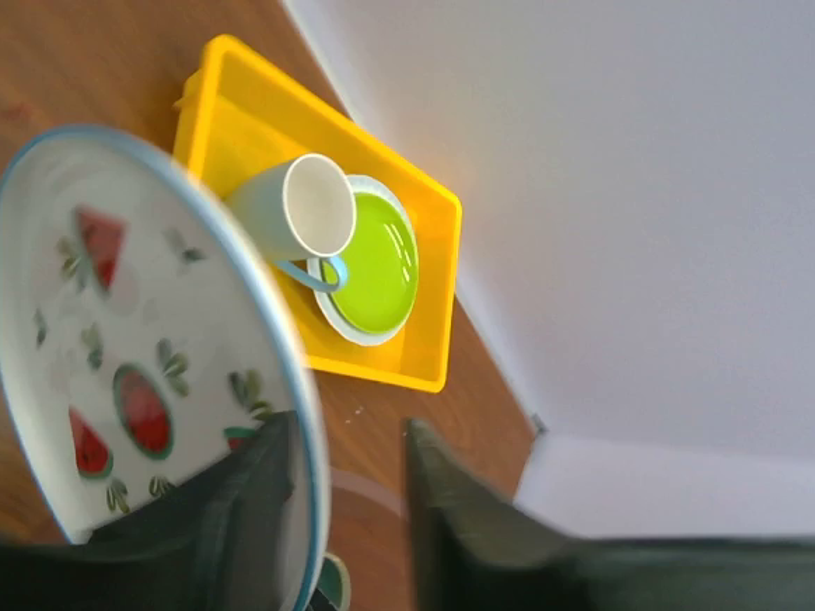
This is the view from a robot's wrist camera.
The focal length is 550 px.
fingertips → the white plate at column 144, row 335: 10 centimetres
